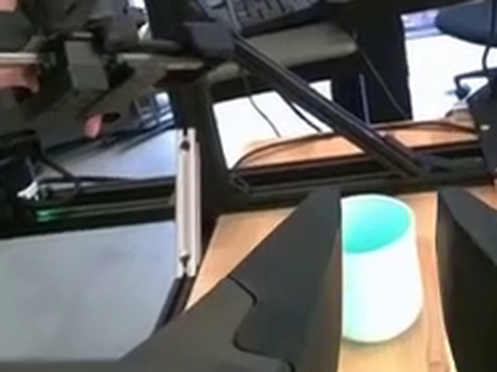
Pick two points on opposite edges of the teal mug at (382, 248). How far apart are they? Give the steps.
Real size ≈ 11.3 cm
Opposite edges: (382, 196), (382, 341)
Apparent size = 341 − 196 = 145 px
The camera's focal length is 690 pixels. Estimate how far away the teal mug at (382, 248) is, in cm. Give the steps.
Distance = focal length × real size ÷ apparent size = 690 × 11.3 ÷ 145 = 53.8 cm
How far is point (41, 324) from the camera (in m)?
2.155
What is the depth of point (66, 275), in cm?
240.1
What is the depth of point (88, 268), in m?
2.426
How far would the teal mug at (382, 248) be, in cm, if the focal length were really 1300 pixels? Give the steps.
Distance = focal length × real size ÷ apparent size = 1300 × 11.3 ÷ 145 = 101.3 cm
